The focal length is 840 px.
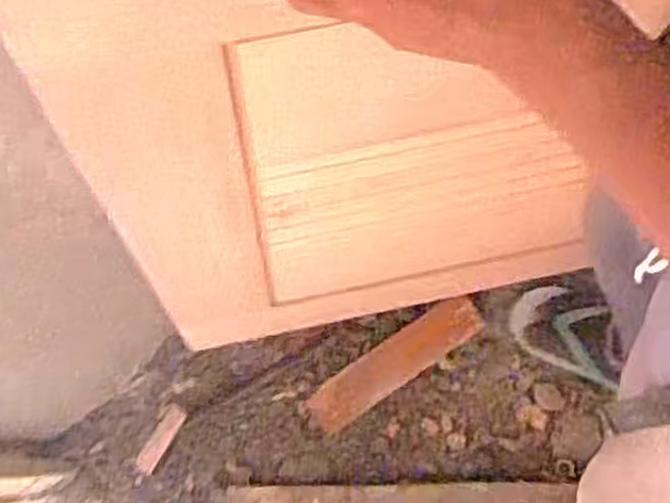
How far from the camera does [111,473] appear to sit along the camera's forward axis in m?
1.131

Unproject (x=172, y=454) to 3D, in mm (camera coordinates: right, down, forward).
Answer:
(-227, 283, 1161)

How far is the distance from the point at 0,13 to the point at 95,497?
0.849 metres

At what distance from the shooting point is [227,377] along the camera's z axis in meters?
1.199

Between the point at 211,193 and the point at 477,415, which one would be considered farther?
the point at 477,415

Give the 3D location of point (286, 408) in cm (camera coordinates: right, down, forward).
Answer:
(-7.0, 22.3, 118.5)

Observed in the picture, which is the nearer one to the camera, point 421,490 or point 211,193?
point 211,193

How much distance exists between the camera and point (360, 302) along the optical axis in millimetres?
1051

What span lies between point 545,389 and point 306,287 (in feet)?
1.319

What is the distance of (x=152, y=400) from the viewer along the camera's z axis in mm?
1178

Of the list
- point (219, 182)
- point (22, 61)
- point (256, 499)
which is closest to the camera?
point (22, 61)

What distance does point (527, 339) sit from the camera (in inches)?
47.60

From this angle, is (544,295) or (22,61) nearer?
(22,61)

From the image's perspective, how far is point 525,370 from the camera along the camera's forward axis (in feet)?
3.929

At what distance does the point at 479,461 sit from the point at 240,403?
13.61 inches

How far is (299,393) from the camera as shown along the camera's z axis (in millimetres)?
1186

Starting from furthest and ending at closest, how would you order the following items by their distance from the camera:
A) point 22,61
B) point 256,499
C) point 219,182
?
point 256,499 → point 219,182 → point 22,61

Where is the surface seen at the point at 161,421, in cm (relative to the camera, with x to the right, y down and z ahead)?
(-24.4, 23.9, 117.0)

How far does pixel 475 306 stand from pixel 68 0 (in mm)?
894

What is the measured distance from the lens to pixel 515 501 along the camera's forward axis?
1.156 m

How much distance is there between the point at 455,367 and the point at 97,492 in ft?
1.718

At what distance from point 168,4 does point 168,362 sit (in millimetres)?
809

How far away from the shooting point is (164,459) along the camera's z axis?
1157mm
